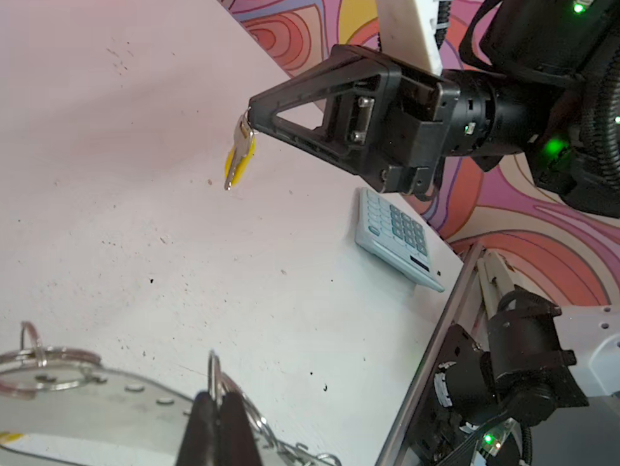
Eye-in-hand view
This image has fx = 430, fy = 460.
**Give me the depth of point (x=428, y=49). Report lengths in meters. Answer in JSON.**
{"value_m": 0.261}

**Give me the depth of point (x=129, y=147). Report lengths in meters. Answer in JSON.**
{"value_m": 0.471}

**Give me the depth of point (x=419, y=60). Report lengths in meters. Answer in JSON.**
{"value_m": 0.270}

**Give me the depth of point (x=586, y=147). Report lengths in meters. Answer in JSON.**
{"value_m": 0.307}

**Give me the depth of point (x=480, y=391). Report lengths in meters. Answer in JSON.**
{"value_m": 0.527}

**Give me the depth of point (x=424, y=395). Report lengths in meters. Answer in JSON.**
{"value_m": 0.552}

